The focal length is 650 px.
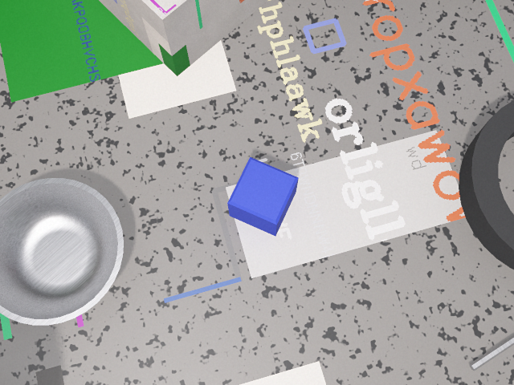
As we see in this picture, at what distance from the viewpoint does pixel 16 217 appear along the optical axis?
0.35 meters

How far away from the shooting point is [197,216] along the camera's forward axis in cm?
36.4

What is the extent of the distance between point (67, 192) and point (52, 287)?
2.05 inches

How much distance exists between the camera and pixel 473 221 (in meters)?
0.35

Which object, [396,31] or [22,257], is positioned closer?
[22,257]

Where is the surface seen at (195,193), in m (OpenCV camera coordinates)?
(-0.035, 0.001, 0.368)

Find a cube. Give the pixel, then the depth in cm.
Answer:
(263, 196), 33.8 cm

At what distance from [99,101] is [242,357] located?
17.2 cm

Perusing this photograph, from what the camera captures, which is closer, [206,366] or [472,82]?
[206,366]

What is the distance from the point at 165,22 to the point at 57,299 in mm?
157

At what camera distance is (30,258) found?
35.3 centimetres

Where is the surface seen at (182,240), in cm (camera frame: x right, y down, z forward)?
(-4.1, 2.7, 36.0)

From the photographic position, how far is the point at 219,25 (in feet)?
1.25

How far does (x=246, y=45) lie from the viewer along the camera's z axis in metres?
0.40

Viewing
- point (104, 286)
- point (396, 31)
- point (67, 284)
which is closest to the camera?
point (104, 286)

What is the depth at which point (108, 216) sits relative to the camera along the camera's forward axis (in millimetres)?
342

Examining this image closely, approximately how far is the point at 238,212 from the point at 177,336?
74 millimetres

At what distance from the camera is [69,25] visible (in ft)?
1.32
